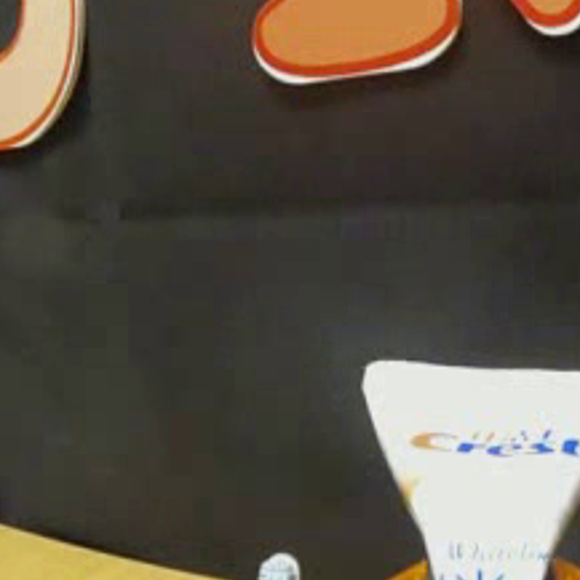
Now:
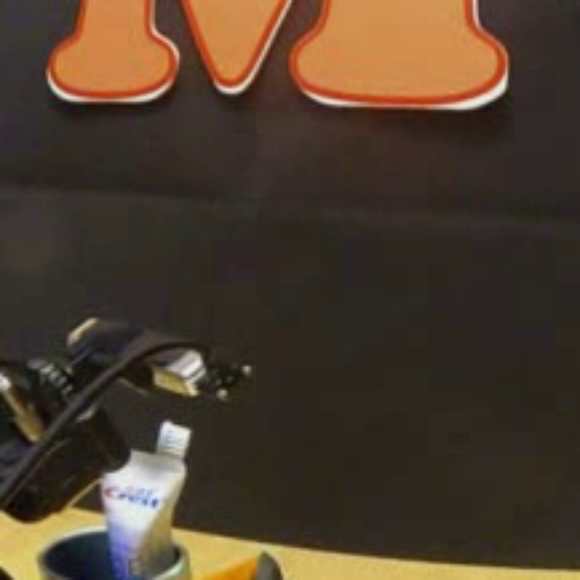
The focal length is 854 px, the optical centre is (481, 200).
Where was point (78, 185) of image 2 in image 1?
[336, 203]
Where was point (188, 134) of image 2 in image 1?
[494, 109]
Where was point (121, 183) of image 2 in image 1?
[403, 192]
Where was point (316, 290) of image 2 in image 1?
out of view
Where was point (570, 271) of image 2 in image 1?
out of view
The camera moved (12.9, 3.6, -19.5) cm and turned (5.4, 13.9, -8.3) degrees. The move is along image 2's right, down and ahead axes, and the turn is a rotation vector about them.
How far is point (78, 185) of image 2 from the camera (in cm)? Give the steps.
Match in image 1: (336, 203)
Lens distortion: too large to triangulate
Estimated depth ≈ 59.3 cm
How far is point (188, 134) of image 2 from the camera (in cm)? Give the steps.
Match in image 1: (494, 109)
Lens distortion: too large to triangulate
Estimated depth ≈ 57.8 cm
